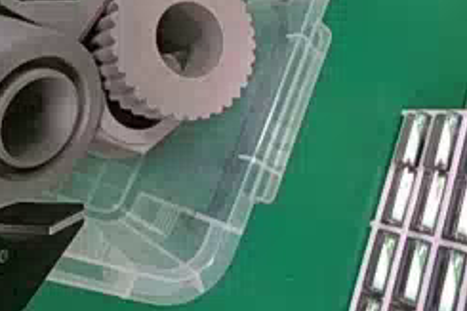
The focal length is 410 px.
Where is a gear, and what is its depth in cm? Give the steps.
Pixel: (178, 20)
Edge pixels: (92, 40), (254, 40)
Apparent span = 254 - 92 = 162 px
Real span ≈ 11.1 cm
Distance from the camera = focal length * real span / apparent span = 410 * 11.1 / 162 = 28.1 cm
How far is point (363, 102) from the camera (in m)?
0.537
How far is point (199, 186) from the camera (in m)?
0.292
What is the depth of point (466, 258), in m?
0.431
